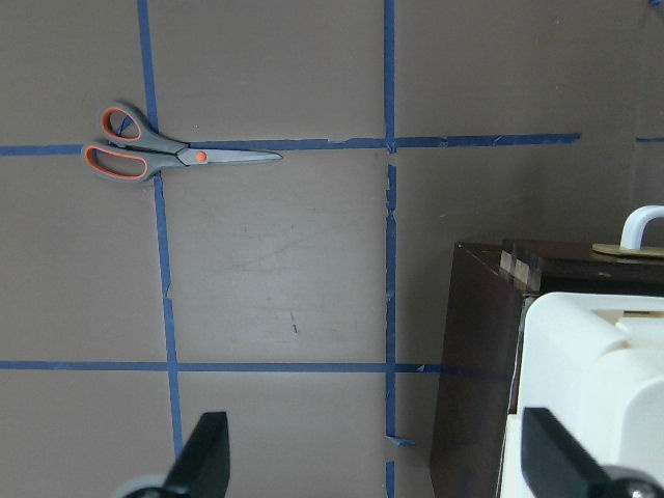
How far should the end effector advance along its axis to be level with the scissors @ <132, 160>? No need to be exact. approx. 35 centimeters
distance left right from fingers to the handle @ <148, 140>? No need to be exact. 20 centimeters left
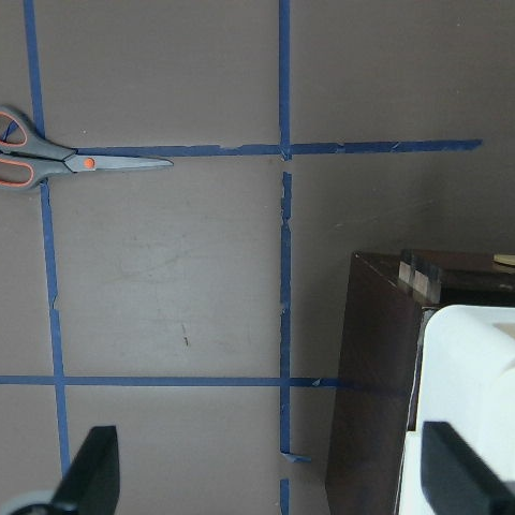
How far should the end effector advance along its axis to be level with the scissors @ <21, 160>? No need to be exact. approx. 34 centimeters
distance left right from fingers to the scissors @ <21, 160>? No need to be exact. 21 centimeters left
